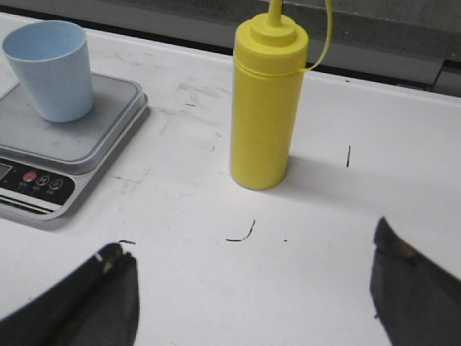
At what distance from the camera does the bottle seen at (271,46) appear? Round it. 33cm, roughly.
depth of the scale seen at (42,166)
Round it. About 41cm.
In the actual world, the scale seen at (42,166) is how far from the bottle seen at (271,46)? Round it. Best guess: 26cm.
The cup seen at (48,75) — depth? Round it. It's roughly 38cm from the lens.
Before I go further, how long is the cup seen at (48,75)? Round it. close to 10cm
